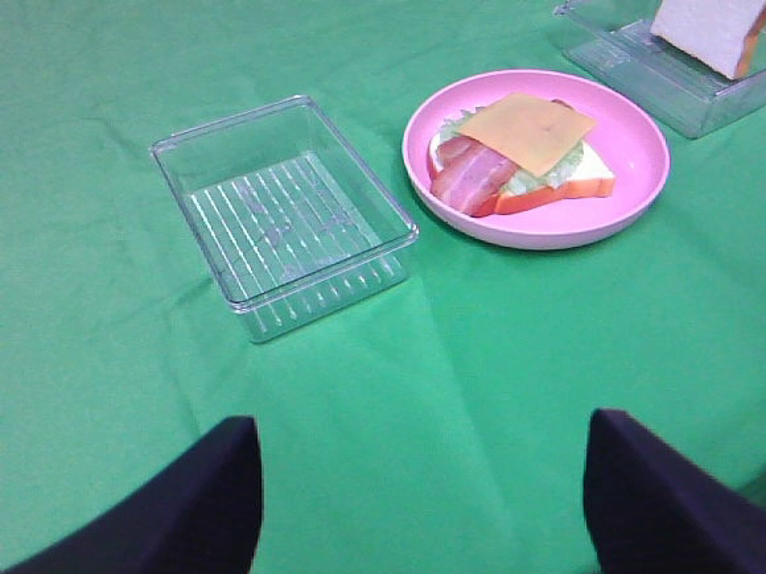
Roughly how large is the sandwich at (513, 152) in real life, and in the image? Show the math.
Real size ≈ 13.0 cm
Edge pixels: (428, 168), (585, 139)
Size in pixels = sqrt((585 - 428)^2 + (168 - 139)^2) = 160 px
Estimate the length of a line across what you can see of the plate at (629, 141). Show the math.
Real size ≈ 20.8 cm
Edge pixels: (403, 159), (668, 159)
Size in pixels = 668 - 403 = 265 px
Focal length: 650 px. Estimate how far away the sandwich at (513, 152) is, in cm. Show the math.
Distance from the camera = focal length * real size / size in pixels = 650 * 13.0 / 160 = 52.8 cm
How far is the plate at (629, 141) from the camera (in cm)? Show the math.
Distance from the camera = focal length * real size / size in pixels = 650 * 20.8 / 265 = 51.0 cm
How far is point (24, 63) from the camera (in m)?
0.665
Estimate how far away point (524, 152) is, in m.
0.510
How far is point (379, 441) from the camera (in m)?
0.390
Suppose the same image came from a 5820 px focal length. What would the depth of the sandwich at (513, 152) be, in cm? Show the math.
Distance from the camera = focal length * real size / size in pixels = 5820 * 13.0 / 160 = 472.9 cm
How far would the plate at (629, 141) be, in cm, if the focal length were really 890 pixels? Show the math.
Distance from the camera = focal length * real size / size in pixels = 890 * 20.8 / 265 = 69.9 cm
